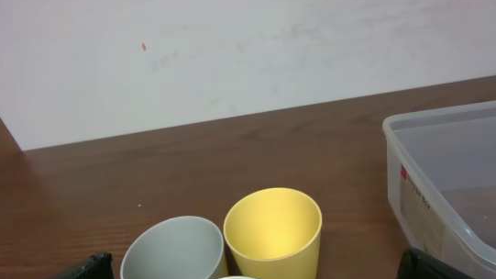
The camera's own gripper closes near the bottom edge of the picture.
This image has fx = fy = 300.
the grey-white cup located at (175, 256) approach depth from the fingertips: 12.8 cm
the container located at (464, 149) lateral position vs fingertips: right by 22.4 cm
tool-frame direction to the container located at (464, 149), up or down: down
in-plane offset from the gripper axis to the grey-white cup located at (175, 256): left by 6.6 cm, down by 12.0 cm
